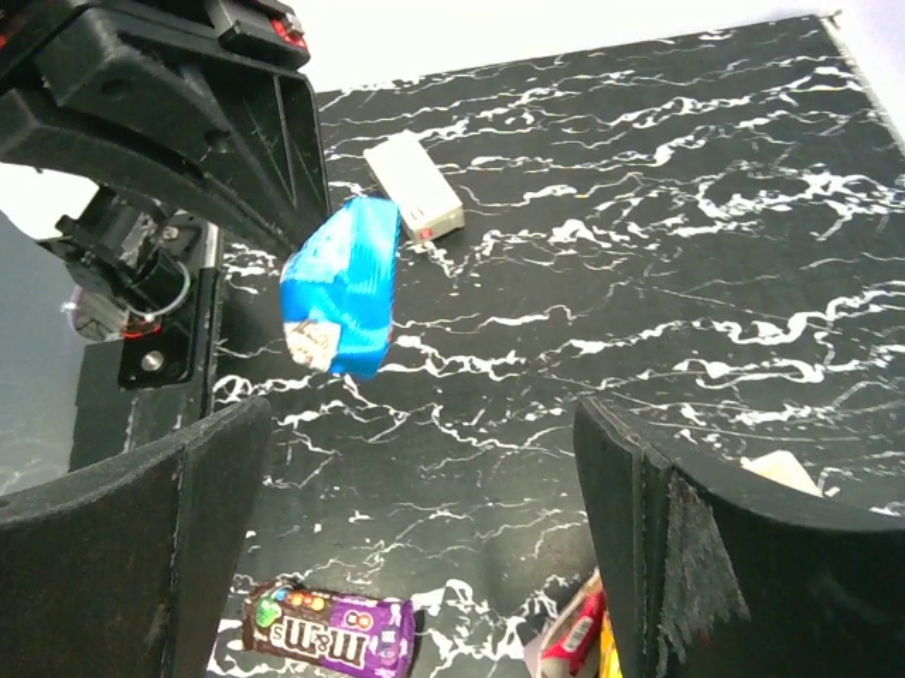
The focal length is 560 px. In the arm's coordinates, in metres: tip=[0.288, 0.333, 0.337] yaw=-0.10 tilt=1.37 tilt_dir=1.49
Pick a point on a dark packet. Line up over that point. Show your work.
Dark packet: pixel (359, 636)
Where the gripper would land: (475, 558)
Error right in the picture ~ -0.083 m
Error up in the picture ~ -0.054 m
Picture right, in the arm's axes = (cos(yaw), sin(yaw)) = (cos(-0.10), sin(-0.10)) = (0.995, -0.100)
Picture up, in the arm's axes = (-sin(yaw), cos(yaw)) = (0.100, 0.995)
Move = error right * picture right + error up * picture up = -0.083 * (0.995, -0.100) + (-0.054) * (0.100, 0.995) = (-0.088, -0.045) m
Goal = tip + move = (0.288, 0.333) + (-0.088, -0.045) = (0.200, 0.288) m
Length of the move = sqrt((-0.088)**2 + (-0.045)**2) = 0.099 m
Lined up before moving (within 0.02 m)? 0.099 >= 0.02, so no
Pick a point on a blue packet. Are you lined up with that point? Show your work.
Blue packet: pixel (337, 281)
Where the gripper would land: (475, 558)
Error right in the picture ~ -0.026 m
Error up in the picture ~ 0.038 m
Picture right, in the arm's axes = (cos(yaw), sin(yaw)) = (cos(-0.10), sin(-0.10)) = (0.995, -0.100)
Picture up, in the arm's axes = (-sin(yaw), cos(yaw)) = (0.100, 0.995)
Move = error right * picture right + error up * picture up = -0.026 * (0.995, -0.100) + 0.038 * (0.100, 0.995) = (-0.022, 0.040) m
Goal = tip + move = (0.288, 0.333) + (-0.022, 0.040) = (0.266, 0.373) m
Length of the move = sqrt((-0.022)**2 + 0.040**2) = 0.046 m
Lined up (within 0.02 m)? 0.046 >= 0.02, so no
